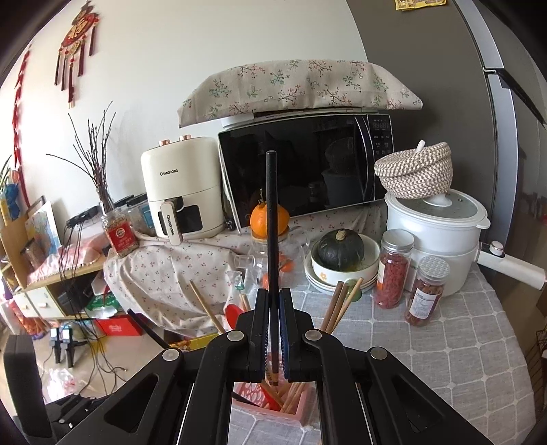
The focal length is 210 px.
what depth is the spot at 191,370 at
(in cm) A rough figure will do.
6cm

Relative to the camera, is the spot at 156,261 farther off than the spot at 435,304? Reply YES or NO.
YES

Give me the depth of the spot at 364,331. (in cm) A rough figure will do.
32cm

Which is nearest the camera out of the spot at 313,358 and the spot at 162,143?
The spot at 313,358

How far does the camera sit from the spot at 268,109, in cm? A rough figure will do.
38cm

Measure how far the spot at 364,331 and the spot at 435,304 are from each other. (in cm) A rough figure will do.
14cm

